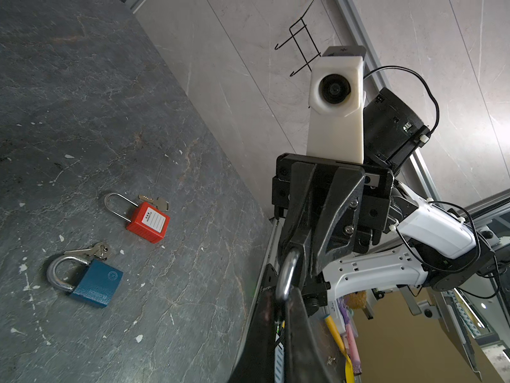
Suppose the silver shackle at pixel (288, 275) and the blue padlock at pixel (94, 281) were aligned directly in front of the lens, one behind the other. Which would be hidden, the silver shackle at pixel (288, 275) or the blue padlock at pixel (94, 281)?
the blue padlock

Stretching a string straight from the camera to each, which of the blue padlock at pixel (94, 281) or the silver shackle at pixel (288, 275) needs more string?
the blue padlock

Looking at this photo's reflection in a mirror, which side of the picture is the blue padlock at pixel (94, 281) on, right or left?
right

